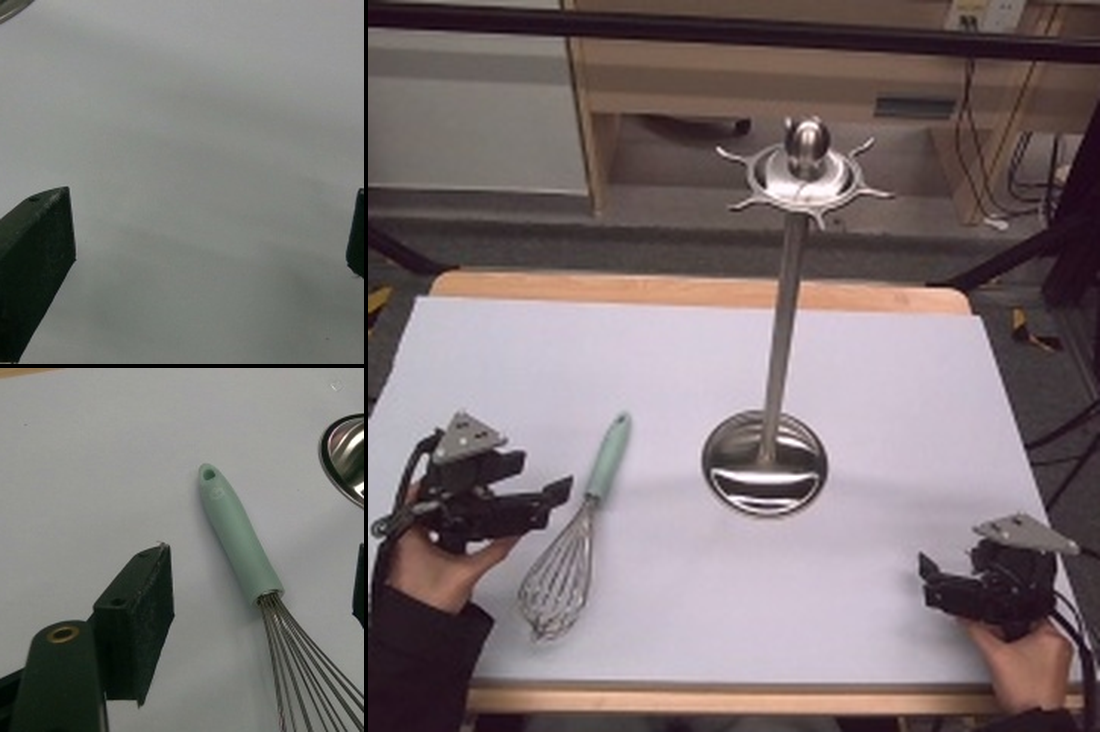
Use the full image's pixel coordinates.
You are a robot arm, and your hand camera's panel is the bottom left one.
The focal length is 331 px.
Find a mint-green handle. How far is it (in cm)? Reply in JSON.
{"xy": [235, 535], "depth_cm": 21.4}
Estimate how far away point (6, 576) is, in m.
0.208
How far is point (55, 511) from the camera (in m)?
0.239
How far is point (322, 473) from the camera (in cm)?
28.9
